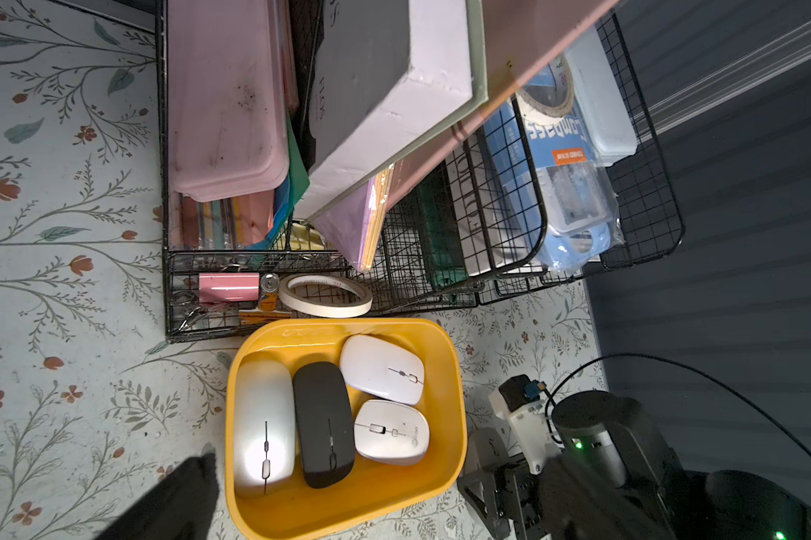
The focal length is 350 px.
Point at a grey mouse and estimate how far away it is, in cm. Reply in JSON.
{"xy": [263, 391], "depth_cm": 31.3}
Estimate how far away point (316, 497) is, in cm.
32.2
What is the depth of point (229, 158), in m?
0.240
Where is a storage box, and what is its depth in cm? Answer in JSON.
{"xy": [283, 518], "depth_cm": 29.1}
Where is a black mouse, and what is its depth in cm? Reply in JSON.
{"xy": [325, 421], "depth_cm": 33.7}
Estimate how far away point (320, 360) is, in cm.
37.0
